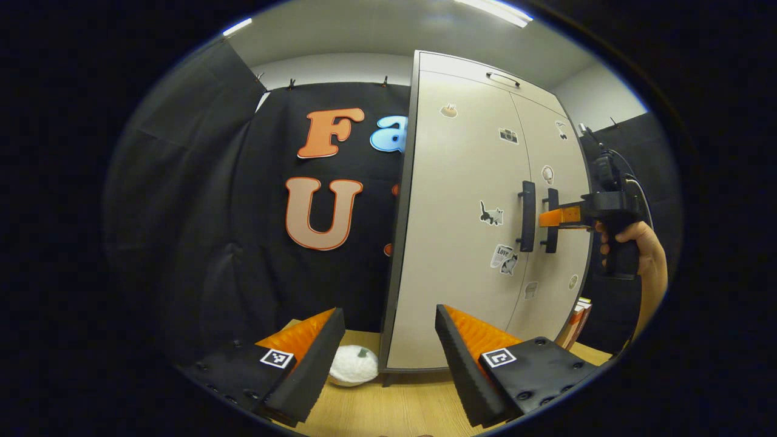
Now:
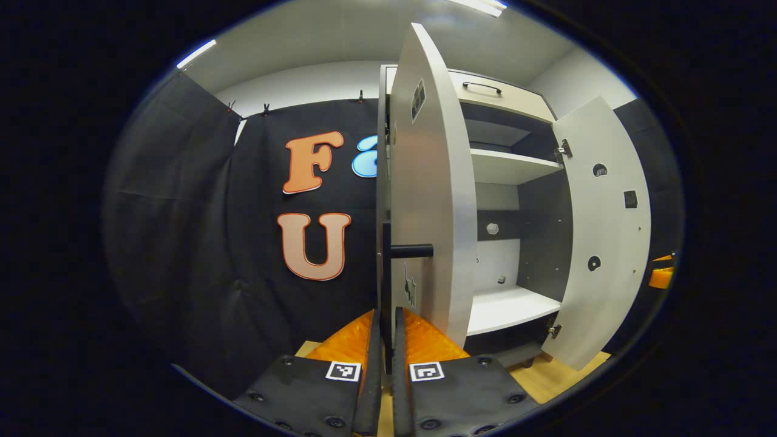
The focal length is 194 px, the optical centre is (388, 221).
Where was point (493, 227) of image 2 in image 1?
hidden
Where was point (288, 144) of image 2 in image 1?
[309, 115]
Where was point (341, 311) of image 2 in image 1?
[335, 286]
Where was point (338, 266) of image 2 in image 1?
[342, 235]
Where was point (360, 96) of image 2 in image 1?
[385, 81]
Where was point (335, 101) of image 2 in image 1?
[360, 83]
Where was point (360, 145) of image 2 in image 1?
[380, 123]
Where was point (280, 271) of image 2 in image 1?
[279, 238]
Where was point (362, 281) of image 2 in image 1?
[365, 256]
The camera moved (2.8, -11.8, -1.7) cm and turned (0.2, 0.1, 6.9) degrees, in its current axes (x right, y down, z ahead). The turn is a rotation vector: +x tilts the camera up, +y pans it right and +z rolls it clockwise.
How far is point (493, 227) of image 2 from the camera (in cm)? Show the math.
Match in image 1: hidden, so can't triangulate
Estimated depth ≈ 65.7 cm
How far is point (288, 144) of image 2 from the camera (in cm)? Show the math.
Match in image 1: (309, 115)
Lens distortion: too large to triangulate
Estimated depth ≈ 78.7 cm
